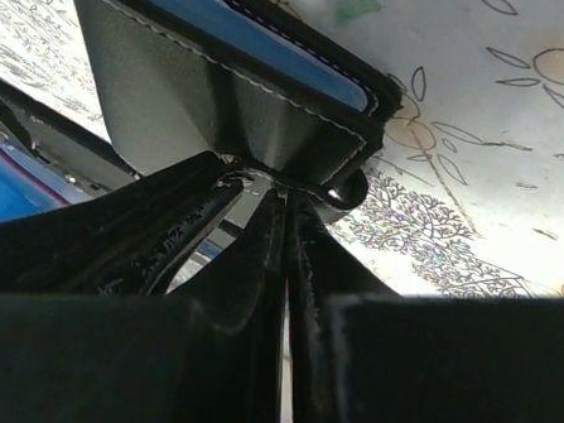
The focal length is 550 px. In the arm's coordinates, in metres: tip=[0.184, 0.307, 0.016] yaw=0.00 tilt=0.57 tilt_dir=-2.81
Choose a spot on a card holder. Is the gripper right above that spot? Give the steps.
Card holder: at (225, 81)
Spot straight below the gripper: (316, 156)
Error right in the image ≈ -0.014 m
Error up in the image ≈ 0.047 m
Image right, in the arm's axes = (cos(yaw), sin(yaw)) = (cos(0.00), sin(0.00)) = (1.000, 0.000)
Image up, in the arm's axes = (-sin(yaw), cos(yaw)) = (0.000, 1.000)
Move = error right × image right + error up × image up = -0.014 × (1.000, 0.000) + 0.047 × (0.000, 1.000) = (-0.014, 0.047) m
Goal = tip + move = (0.184, 0.307) + (-0.014, 0.047) = (0.170, 0.354) m
Length of the move = √((-0.014)² + 0.047²) = 0.049 m
Lined up (within 0.02 m)? 0.049 ≥ 0.02, so no
